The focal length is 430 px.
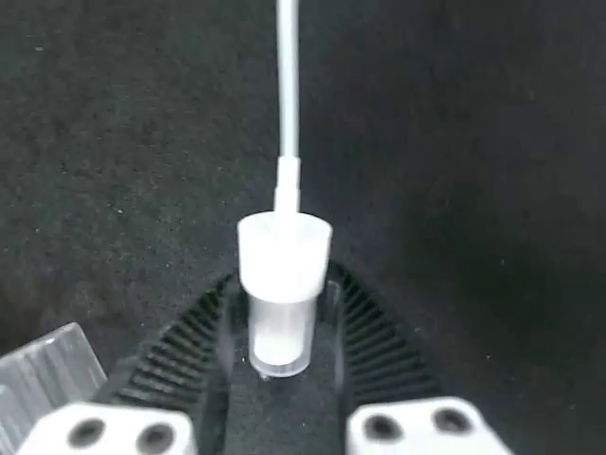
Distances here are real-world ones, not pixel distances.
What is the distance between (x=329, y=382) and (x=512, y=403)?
7.3 cm

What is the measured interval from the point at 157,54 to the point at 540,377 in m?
0.202

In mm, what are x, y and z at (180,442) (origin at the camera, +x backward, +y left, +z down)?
(-74, 20, 38)

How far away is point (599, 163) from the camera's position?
163mm

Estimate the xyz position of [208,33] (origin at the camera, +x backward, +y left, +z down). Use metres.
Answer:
(-0.178, 0.037, -0.078)

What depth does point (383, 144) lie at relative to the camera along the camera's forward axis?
0.564 ft

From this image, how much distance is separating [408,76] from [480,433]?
134 mm

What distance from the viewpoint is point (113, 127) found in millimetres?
186

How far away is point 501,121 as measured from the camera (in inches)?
6.55

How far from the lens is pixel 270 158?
17.7cm

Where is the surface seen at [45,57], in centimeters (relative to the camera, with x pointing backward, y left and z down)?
(-18.7, 11.0, -7.2)

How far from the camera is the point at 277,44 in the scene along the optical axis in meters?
0.175

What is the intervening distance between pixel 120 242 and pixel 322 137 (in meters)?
0.099

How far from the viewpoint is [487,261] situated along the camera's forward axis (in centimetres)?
16.9

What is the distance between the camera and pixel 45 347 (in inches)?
6.99

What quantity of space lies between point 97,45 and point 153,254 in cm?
9.2

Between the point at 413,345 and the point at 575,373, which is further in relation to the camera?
the point at 575,373

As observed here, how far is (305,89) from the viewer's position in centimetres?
17.4

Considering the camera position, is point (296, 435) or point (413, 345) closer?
point (413, 345)

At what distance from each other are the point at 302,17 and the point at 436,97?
0.204 feet
